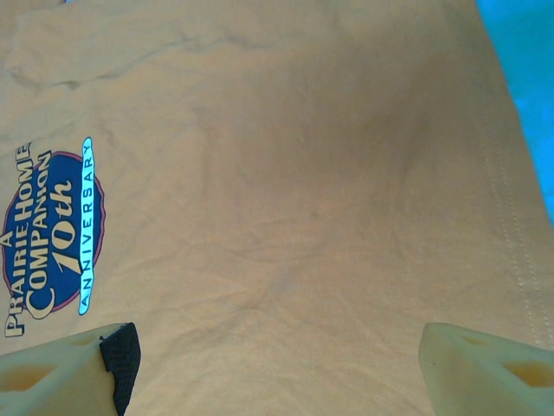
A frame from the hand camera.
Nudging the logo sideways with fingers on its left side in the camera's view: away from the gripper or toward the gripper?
Toward the gripper.

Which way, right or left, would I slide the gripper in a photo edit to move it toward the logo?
Left.

